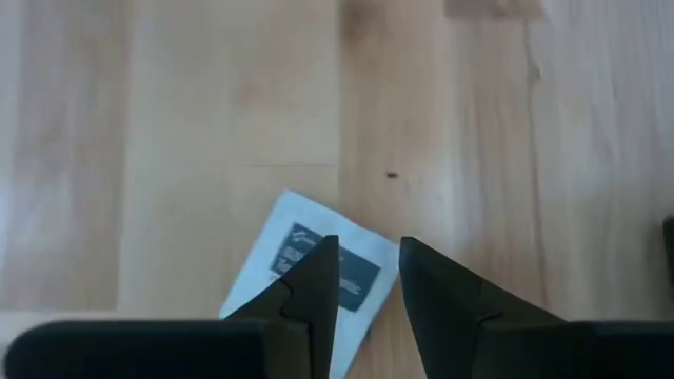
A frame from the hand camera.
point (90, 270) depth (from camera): 134 millimeters.
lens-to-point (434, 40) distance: 137 millimeters.
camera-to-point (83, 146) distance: 139 millimeters.
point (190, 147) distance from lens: 137 millimeters.
